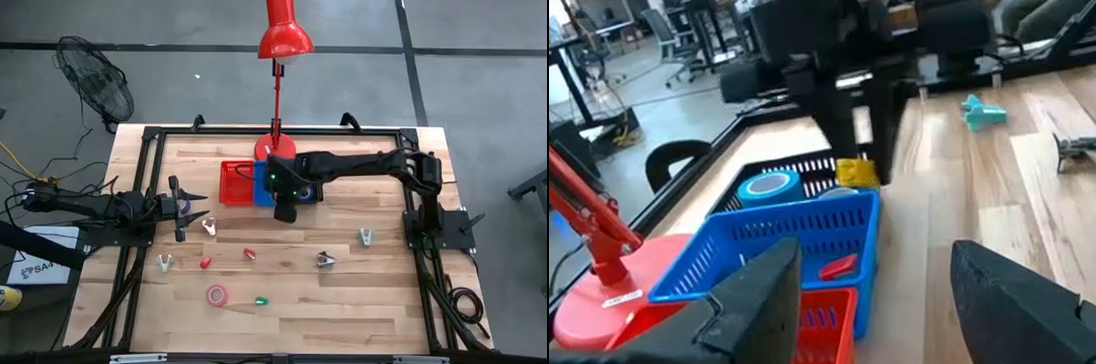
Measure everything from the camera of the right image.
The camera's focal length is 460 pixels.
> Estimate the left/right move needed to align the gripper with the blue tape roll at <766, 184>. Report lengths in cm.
Left: 8.1 centimetres
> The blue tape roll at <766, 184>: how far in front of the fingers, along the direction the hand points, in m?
About 0.330 metres
